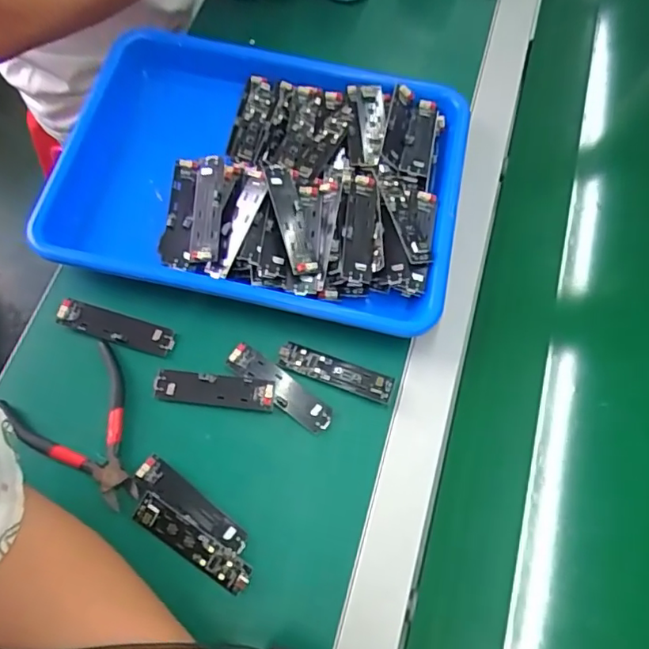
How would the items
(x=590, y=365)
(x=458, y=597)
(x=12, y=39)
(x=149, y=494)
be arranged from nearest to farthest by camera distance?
(x=149, y=494) → (x=12, y=39) → (x=458, y=597) → (x=590, y=365)

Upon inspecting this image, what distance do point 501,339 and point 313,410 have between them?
1.12m

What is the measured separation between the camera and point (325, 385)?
17.28 inches

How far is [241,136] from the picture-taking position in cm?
50.6

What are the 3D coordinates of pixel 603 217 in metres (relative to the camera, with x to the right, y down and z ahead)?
(0.592, -0.228, 1.206)

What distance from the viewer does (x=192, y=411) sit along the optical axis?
1.393 ft

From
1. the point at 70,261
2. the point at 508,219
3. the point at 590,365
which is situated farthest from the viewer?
the point at 590,365

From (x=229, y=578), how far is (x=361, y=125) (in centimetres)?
38.1

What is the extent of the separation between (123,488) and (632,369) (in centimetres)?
130.6

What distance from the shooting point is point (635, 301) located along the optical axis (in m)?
1.27

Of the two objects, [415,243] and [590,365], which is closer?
[415,243]

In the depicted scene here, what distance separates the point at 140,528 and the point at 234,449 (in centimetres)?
8.4

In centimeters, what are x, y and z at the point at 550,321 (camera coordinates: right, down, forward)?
(56.7, -0.7, 142.0)

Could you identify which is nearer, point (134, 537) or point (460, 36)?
point (134, 537)

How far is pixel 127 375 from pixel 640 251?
3.775 ft

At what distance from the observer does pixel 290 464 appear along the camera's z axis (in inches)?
16.25

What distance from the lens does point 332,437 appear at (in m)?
0.42

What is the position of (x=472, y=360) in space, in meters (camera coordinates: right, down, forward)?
(0.393, 0.096, 1.495)

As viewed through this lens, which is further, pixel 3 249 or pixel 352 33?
pixel 3 249

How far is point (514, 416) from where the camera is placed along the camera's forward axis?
4.728 feet

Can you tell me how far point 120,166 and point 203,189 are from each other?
0.325 ft

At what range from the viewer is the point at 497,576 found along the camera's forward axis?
0.85 meters

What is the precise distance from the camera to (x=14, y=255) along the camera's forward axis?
58.14 inches
